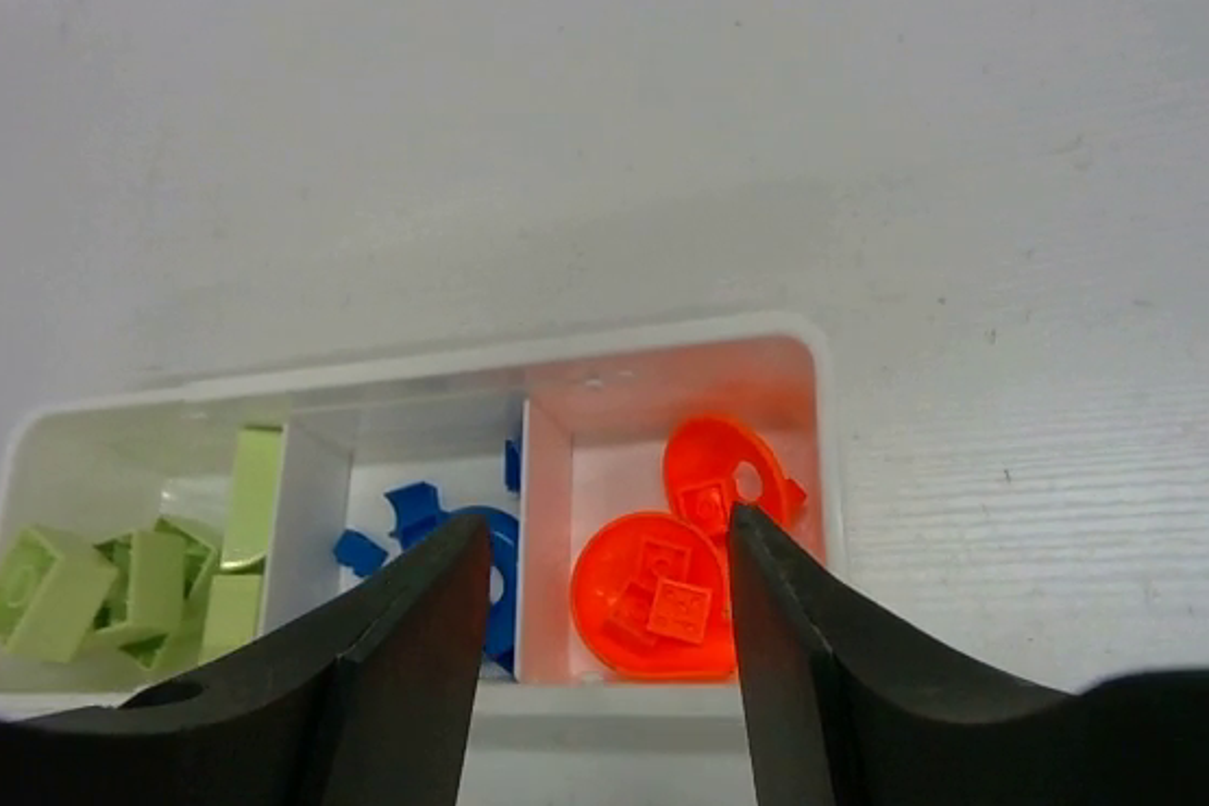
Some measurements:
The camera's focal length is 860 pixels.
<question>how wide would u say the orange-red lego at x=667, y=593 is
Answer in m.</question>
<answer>I'd estimate 0.016 meters.</answer>
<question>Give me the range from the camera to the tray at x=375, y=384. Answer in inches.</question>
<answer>Maybe 10.0 inches.</answer>
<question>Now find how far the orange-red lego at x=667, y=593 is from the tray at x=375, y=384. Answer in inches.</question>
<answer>Approximately 4.1 inches.</answer>
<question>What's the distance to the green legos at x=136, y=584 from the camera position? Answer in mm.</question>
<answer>269 millimeters, roughly.</answer>
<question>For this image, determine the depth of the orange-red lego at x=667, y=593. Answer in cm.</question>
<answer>The orange-red lego at x=667, y=593 sits about 24.7 centimeters away.</answer>
